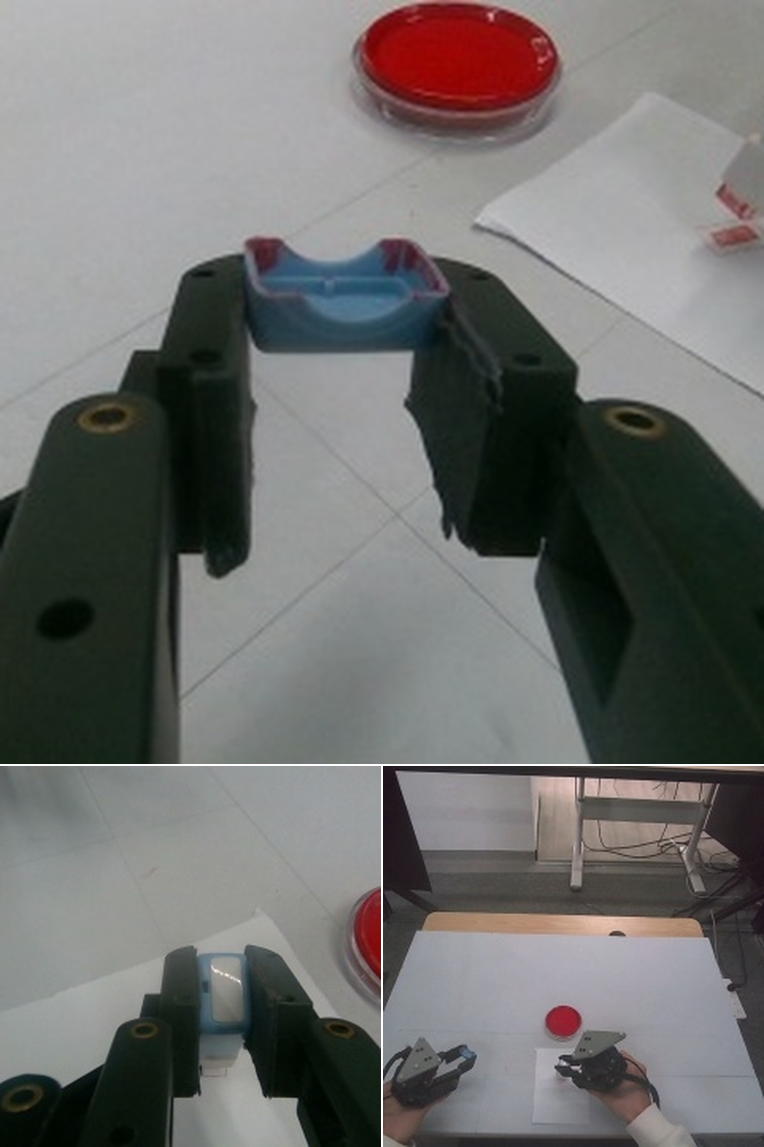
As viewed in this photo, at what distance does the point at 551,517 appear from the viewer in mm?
91

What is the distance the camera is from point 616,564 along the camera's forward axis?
7.2 cm

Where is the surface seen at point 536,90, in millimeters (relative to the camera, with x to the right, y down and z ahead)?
(55, -106, 260)

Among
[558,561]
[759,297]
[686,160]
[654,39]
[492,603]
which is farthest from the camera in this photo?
[654,39]

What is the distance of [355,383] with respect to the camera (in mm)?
188

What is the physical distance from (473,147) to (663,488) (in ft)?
0.681

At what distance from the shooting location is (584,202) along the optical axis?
0.800 feet

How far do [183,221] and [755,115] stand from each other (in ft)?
0.728

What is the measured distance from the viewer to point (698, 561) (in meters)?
0.065

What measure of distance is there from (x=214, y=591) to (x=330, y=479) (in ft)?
0.127

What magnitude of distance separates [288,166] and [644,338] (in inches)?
5.11

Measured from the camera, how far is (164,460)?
0.070 metres

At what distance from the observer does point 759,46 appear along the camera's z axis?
1.042ft

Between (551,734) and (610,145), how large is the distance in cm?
20.6

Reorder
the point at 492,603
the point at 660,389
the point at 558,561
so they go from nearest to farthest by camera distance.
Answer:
1. the point at 558,561
2. the point at 492,603
3. the point at 660,389

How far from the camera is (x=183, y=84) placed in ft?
0.887

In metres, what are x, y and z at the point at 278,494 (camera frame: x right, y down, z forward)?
(-0.025, 0.027, 0.166)

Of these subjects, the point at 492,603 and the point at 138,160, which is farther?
the point at 138,160

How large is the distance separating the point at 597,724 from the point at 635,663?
1.1cm

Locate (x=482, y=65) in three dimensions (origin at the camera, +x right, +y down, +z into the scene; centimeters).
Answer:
(3.7, -12.1, 27.1)

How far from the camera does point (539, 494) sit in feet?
0.306

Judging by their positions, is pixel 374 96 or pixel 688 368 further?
pixel 374 96
